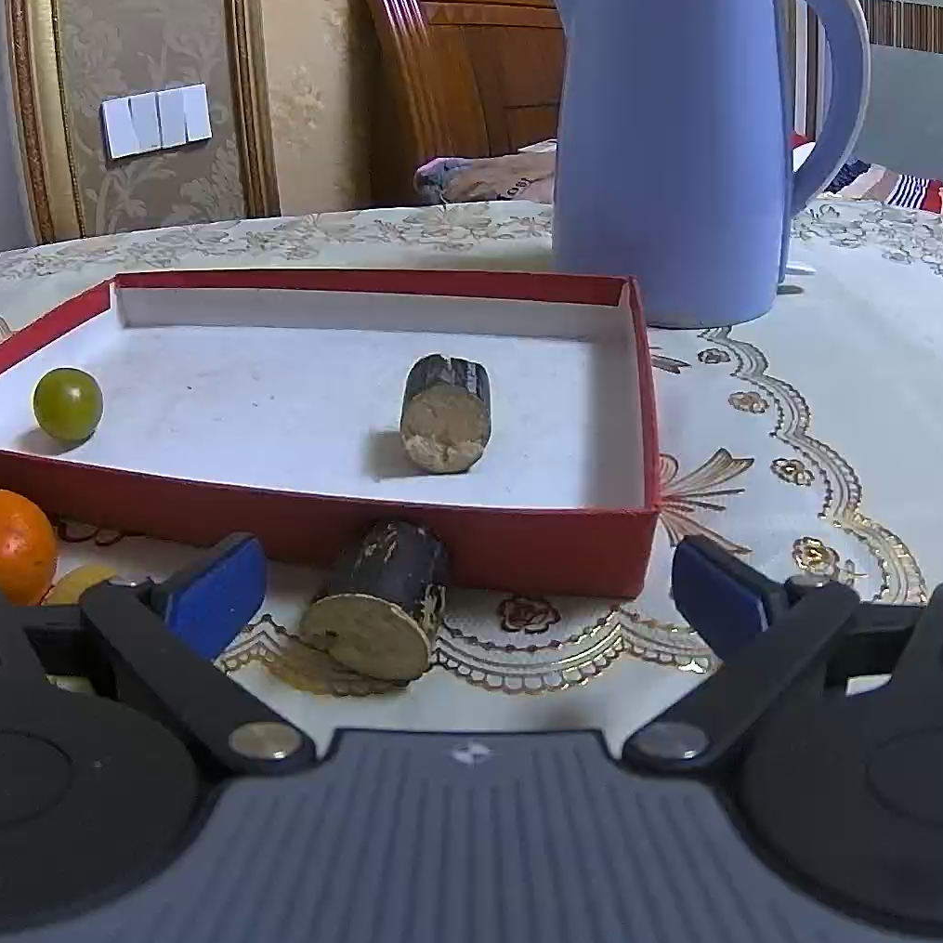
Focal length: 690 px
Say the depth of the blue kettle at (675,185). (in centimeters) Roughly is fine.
Measured from the camera, the blue kettle at (675,185) is 36 centimeters away.
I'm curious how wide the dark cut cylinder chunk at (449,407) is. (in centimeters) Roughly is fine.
The dark cut cylinder chunk at (449,407) is roughly 3 centimeters across.
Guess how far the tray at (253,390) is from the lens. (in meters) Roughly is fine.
The camera is separated from the tray at (253,390) by 0.32 meters.
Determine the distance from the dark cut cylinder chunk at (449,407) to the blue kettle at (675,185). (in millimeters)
In the real scene, the dark cut cylinder chunk at (449,407) and the blue kettle at (675,185) are separated by 200 millimeters, point to point.
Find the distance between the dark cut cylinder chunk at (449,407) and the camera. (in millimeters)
From the viewpoint of this photo, the dark cut cylinder chunk at (449,407) is 249 millimeters away.
